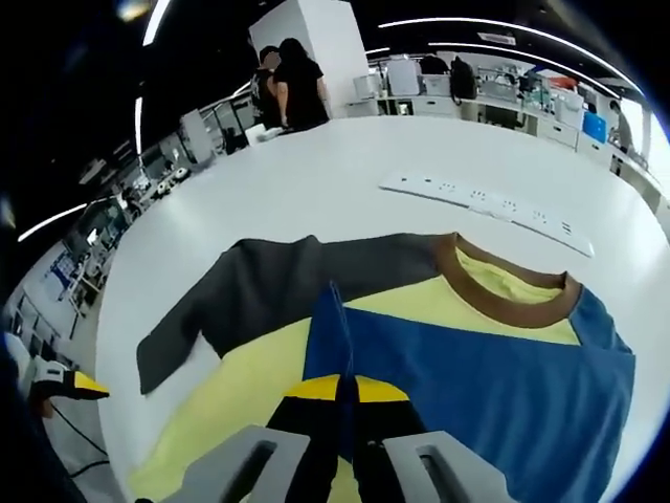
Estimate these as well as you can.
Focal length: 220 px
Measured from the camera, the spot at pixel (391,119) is 65.4 cm away.
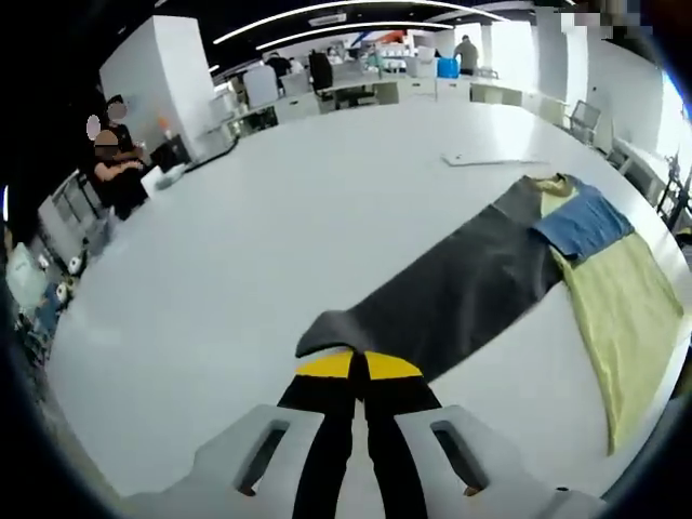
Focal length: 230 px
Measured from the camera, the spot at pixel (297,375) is 8.6 cm away.
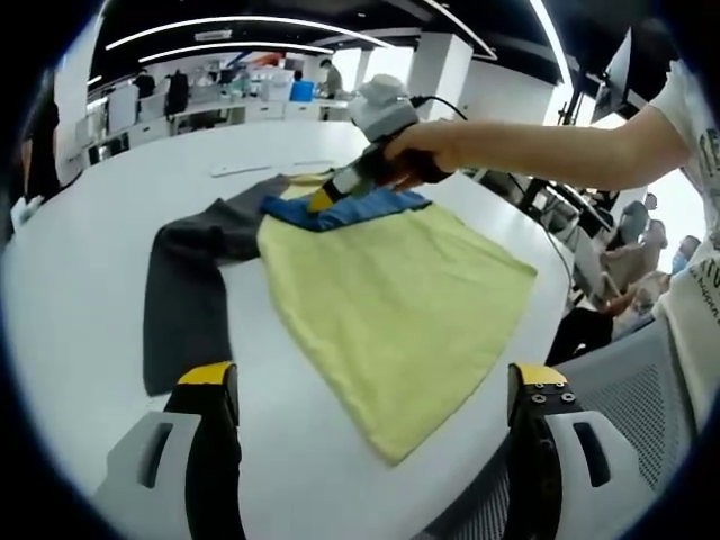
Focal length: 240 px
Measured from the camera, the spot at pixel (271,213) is 30.5 cm away.
